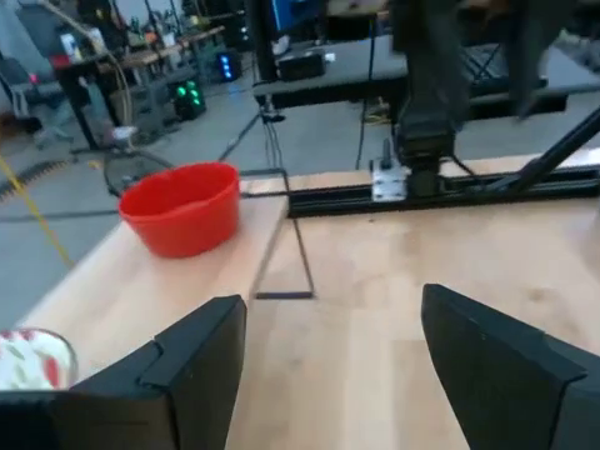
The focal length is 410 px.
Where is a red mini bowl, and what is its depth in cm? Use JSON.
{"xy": [181, 193], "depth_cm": 43.8}
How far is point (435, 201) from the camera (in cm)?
65.0
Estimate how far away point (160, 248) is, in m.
0.367
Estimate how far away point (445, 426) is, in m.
0.347
